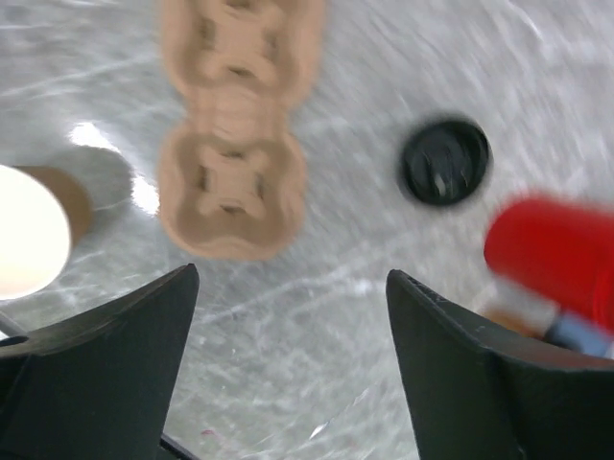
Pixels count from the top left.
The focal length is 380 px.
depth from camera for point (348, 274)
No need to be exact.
around 39 cm

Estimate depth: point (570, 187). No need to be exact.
around 42 cm

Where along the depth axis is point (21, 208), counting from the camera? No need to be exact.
around 23 cm

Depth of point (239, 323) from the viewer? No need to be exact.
around 38 cm

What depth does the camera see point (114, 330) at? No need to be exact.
around 9 cm

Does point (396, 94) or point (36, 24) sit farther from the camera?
point (396, 94)

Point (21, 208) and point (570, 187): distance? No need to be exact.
around 51 cm

